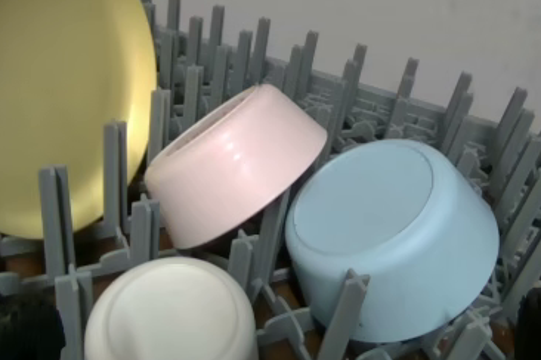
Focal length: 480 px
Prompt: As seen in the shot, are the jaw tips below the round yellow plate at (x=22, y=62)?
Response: yes

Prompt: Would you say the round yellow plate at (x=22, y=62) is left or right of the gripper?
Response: left

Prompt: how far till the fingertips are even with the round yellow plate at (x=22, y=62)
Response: about 0.196 meters

